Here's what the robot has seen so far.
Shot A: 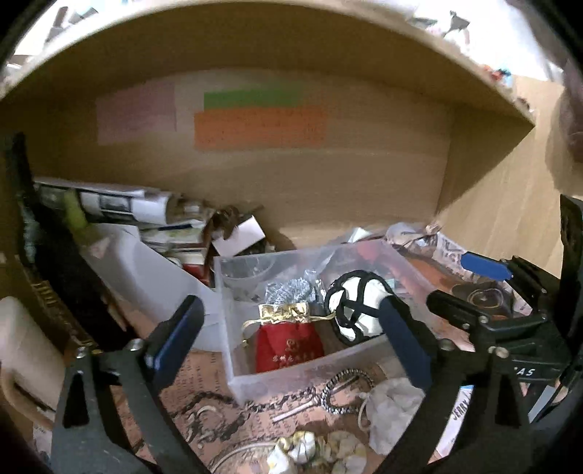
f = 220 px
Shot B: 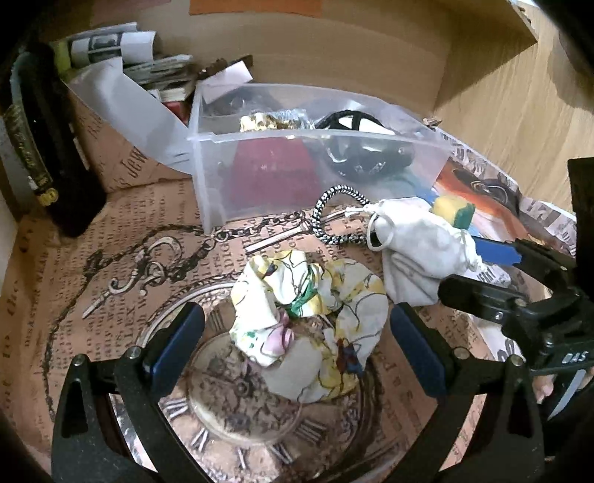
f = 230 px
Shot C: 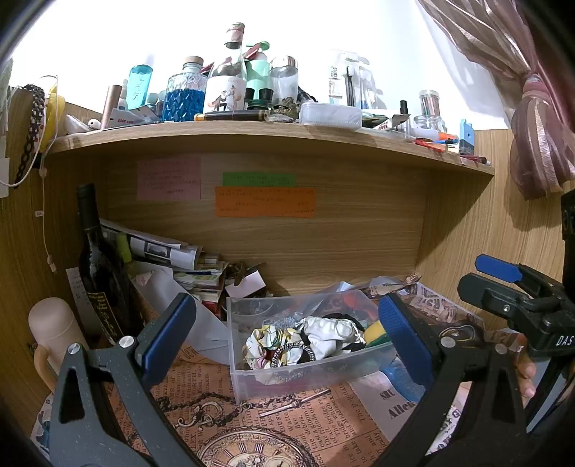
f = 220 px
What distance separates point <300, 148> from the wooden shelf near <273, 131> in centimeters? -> 11.2 cm
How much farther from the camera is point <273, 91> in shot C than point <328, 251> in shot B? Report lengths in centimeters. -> 11.4 cm
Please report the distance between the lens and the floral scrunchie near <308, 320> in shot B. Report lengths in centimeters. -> 12.2 cm
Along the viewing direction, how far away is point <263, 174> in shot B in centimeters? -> 14.6 cm
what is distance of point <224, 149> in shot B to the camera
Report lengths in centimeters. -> 11.9 cm
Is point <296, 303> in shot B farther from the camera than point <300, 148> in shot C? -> no
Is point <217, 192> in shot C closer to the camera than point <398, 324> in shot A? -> no
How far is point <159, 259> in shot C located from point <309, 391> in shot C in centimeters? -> 29.9 cm
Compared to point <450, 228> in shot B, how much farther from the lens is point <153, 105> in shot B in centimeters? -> 5.4 cm
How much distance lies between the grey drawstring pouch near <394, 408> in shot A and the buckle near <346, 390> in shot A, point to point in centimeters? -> 6.3 cm
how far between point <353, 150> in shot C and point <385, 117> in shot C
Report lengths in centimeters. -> 7.0 cm
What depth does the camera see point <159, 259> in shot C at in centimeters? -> 30.2 cm
